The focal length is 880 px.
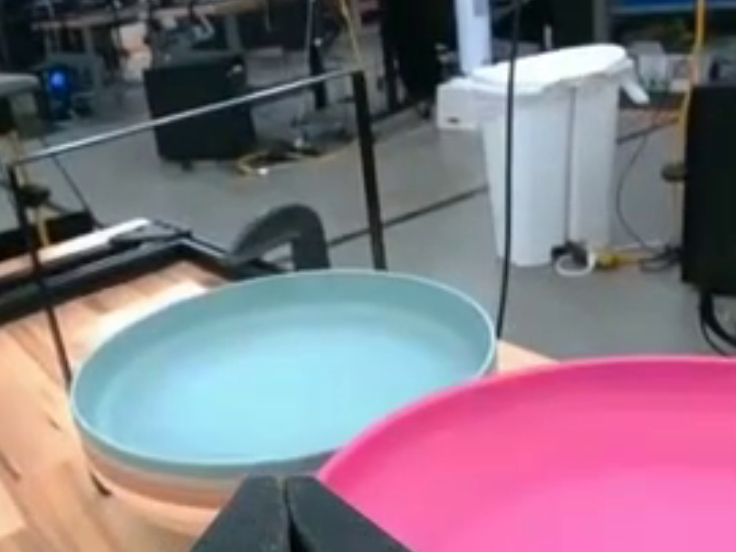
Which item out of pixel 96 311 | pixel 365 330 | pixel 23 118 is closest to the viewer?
pixel 365 330

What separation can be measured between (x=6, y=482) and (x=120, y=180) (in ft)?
14.949

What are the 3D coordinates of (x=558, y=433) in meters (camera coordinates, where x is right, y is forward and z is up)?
(0.063, 0.313, -0.054)

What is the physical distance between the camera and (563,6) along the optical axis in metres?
5.310

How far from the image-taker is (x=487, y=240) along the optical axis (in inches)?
133.16

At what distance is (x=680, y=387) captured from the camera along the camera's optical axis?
31.7 cm

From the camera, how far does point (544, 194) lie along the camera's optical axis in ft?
10.031

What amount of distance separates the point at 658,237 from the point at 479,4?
225.2cm

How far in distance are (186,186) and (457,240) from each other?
5.685 feet

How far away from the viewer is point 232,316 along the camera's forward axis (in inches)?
18.70

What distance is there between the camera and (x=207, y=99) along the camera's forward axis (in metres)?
4.720

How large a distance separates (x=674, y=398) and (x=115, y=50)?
5457mm

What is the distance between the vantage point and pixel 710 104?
2.462 metres

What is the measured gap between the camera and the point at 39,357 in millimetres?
635

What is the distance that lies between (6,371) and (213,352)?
0.244 m

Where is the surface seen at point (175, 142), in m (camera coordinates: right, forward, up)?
(-1.104, 4.979, 0.756)

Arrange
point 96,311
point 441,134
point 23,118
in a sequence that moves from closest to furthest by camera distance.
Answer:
point 96,311
point 23,118
point 441,134

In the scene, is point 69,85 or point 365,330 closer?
point 365,330

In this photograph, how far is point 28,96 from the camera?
3.870 feet

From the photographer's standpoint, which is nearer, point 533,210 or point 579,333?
point 579,333

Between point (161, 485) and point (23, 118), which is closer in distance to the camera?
point (161, 485)

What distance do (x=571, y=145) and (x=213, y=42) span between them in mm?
2865

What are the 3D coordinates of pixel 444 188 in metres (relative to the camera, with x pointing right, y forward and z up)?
(0.303, 3.956, 0.365)
